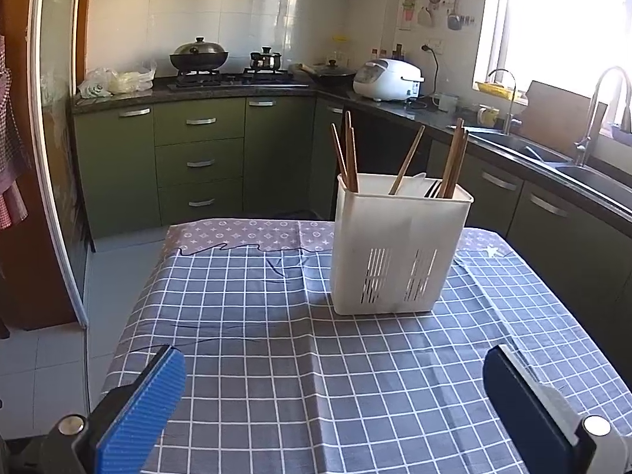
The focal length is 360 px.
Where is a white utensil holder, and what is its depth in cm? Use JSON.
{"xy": [394, 244], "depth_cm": 38.2}
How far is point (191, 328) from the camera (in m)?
0.38
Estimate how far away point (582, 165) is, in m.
1.10
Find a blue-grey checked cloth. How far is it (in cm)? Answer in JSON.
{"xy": [335, 463], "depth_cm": 26.1}
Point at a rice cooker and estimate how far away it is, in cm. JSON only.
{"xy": [381, 79], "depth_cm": 154.3}
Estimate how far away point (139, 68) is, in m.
1.70
